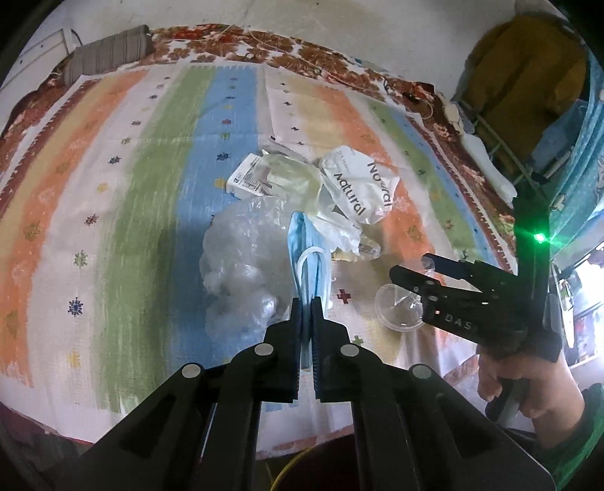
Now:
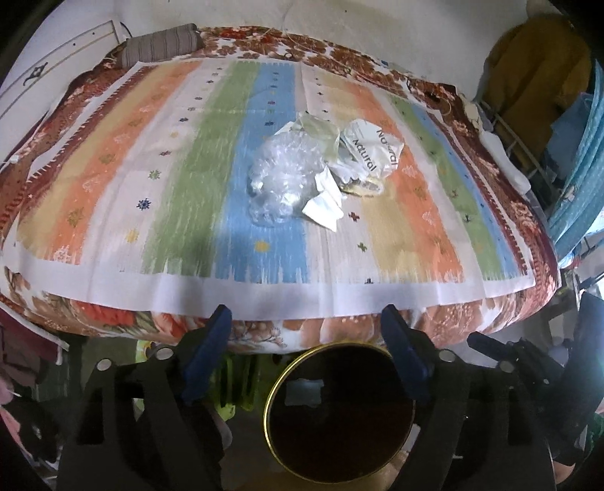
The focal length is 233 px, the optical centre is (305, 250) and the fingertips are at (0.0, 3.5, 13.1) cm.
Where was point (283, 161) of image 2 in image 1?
[248, 249]
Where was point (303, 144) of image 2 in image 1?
[274, 217]
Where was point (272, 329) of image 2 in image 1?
[262, 453]
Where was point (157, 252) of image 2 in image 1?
[107, 384]
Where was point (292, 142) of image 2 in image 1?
[259, 215]
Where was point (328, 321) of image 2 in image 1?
[323, 435]
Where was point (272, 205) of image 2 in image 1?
[237, 319]
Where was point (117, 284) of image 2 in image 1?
[79, 418]
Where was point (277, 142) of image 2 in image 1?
[240, 218]
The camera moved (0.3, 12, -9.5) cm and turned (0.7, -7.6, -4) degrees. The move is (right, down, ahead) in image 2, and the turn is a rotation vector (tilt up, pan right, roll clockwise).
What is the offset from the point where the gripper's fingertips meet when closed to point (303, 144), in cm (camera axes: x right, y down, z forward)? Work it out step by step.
In image 1: (274, 217)
Lens distortion: too large to triangulate
Depth by eye ≈ 30.5 cm
Right of the camera ≈ -0.3 cm
Down from the camera ≈ -14.9 cm
Offset = (right, down, depth) - fingertips = (-0.3, -14.9, 30.5) - (0.0, 3.5, 13.1) = (-0.3, -18.4, 17.4) cm
Between the fingers? no
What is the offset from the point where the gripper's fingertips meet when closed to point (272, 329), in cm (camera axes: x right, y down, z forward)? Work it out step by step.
In image 1: (262, 453)
Lens distortion: too large to triangulate
Depth by eye ≈ 27.3 cm
Right of the camera ≈ -4.1 cm
Down from the camera ≈ 9.8 cm
Offset = (right, down, depth) - fingertips = (-4.1, 9.8, 27.3) - (0.0, 3.5, 13.1) = (-4.1, 6.3, 14.2) cm
Between the fingers? no
